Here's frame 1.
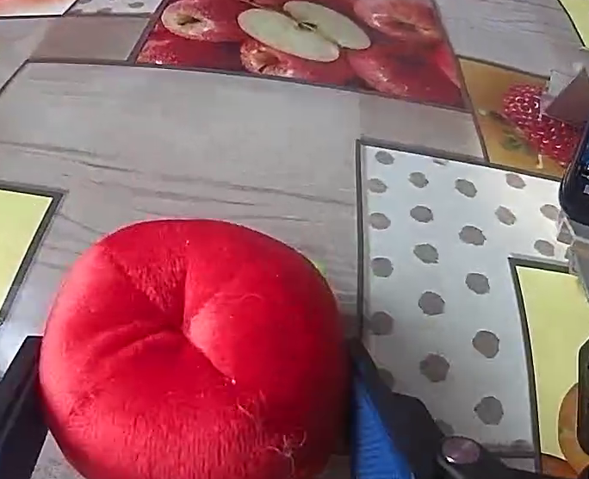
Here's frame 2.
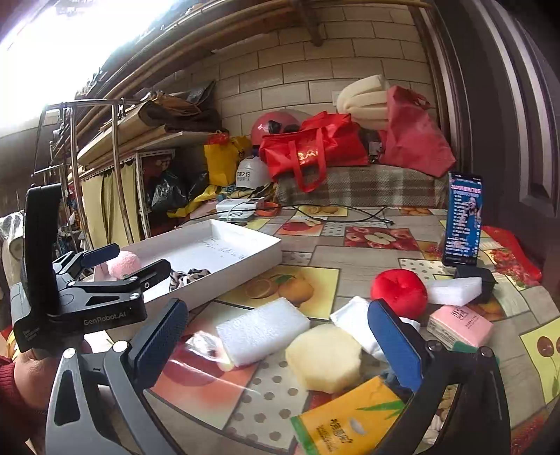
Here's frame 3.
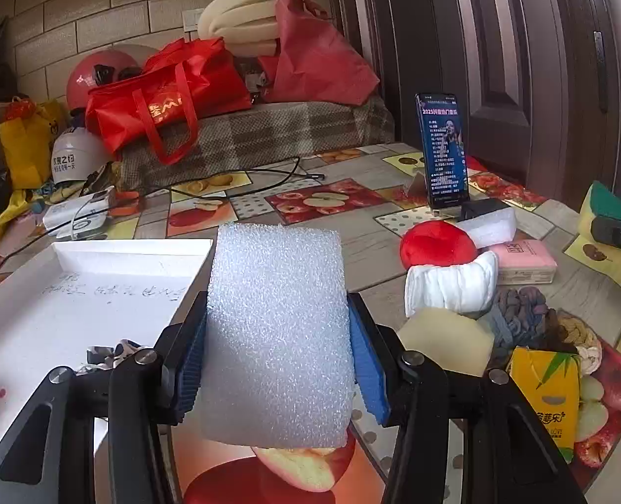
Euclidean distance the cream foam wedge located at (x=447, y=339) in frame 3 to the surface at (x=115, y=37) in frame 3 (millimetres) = 1167
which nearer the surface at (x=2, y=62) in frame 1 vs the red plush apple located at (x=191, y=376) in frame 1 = red plush apple located at (x=191, y=376) in frame 1
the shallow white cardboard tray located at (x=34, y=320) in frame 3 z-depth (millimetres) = 216
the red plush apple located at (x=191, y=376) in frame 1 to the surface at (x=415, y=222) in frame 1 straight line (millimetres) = 113
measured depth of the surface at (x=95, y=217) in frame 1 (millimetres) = 166
